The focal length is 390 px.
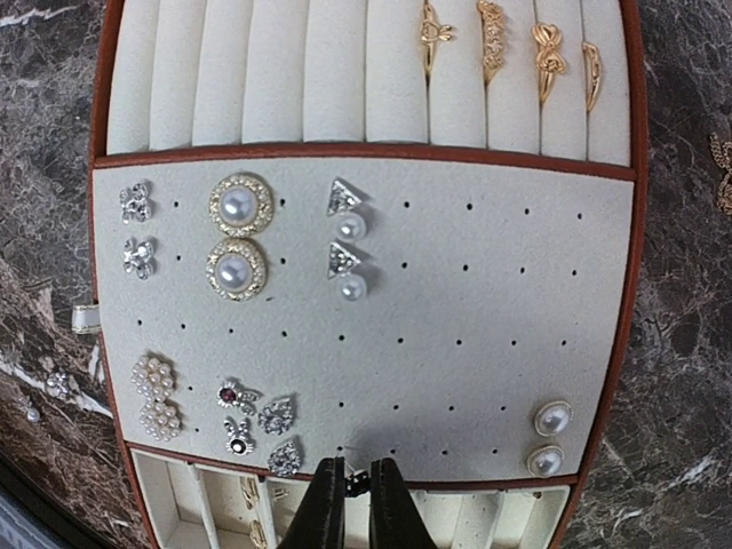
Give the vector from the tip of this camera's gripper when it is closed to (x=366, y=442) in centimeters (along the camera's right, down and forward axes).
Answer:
(0.3, -0.7, 0.6)

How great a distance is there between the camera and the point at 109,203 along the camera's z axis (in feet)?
0.306

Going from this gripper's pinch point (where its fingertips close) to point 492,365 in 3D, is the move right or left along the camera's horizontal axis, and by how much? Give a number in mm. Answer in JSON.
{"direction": "right", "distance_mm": 34}

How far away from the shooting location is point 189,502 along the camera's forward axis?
13.4cm

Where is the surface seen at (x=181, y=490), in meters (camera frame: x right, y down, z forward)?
(-0.071, 0.088, 0.133)

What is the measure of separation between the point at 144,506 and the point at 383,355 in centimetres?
11.1

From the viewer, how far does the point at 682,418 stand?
0.115 meters

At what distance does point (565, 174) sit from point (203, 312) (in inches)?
3.85

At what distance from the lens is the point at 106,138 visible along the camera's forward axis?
9.4 cm

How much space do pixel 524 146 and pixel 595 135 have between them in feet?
0.070

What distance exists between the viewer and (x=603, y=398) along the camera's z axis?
0.308ft

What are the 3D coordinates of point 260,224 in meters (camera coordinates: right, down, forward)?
(-0.022, -0.012, 0.090)

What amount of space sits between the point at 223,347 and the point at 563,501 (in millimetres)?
116

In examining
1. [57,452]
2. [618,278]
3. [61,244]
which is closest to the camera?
[618,278]

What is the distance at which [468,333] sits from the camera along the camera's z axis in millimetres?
93

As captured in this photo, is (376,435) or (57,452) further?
(57,452)

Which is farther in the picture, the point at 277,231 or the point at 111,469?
the point at 111,469

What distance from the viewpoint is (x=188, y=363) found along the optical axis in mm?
100

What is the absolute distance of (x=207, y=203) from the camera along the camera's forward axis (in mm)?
91

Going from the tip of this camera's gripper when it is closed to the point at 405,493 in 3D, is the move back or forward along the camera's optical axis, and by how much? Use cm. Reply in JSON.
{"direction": "back", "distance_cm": 2.0}

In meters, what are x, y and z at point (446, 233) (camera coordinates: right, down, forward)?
(0.021, -0.010, 0.089)

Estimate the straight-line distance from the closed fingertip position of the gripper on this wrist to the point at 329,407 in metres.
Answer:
0.019

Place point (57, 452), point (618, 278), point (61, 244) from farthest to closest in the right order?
point (57, 452) > point (61, 244) > point (618, 278)

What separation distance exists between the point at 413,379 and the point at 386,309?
0.77 inches

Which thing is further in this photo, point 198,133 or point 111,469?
point 111,469

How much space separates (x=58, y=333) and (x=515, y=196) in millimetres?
173

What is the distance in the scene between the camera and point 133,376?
0.098 metres
